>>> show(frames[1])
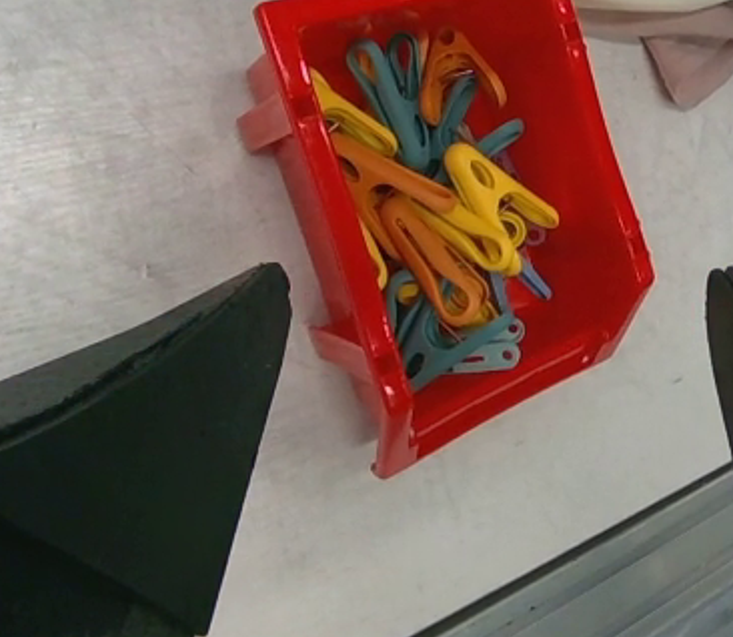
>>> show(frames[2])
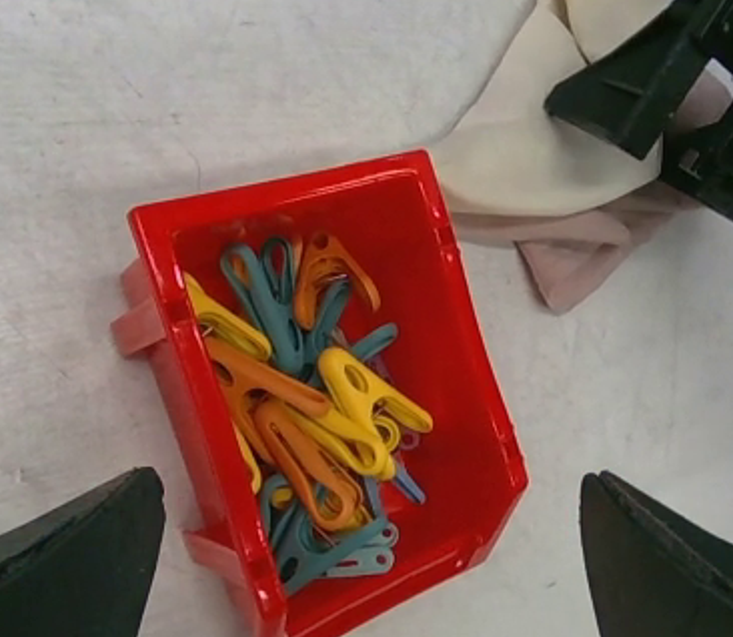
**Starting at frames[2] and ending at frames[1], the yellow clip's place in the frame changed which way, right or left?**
right

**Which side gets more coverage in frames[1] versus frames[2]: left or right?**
left

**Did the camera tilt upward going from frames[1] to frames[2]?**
yes

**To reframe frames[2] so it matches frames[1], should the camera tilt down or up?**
down

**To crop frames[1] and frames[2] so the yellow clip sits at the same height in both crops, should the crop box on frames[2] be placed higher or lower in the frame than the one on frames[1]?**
lower

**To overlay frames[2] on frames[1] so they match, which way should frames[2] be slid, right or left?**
right

